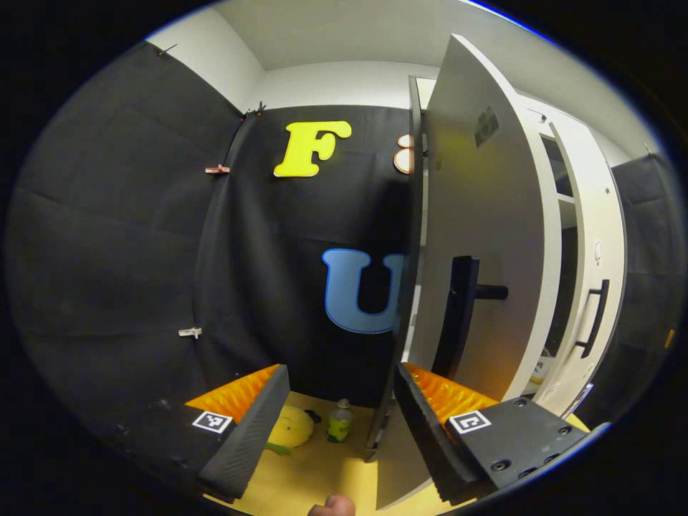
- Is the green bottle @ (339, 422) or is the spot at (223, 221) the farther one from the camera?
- That's the spot at (223, 221).
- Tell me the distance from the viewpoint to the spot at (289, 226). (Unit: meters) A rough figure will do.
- Approximately 0.81 meters.
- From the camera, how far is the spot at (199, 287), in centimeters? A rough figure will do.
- 75 centimeters.
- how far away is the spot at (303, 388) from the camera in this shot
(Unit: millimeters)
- 783 millimeters from the camera.
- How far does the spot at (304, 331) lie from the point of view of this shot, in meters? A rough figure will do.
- Roughly 0.78 meters.
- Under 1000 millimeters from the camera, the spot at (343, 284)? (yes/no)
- yes
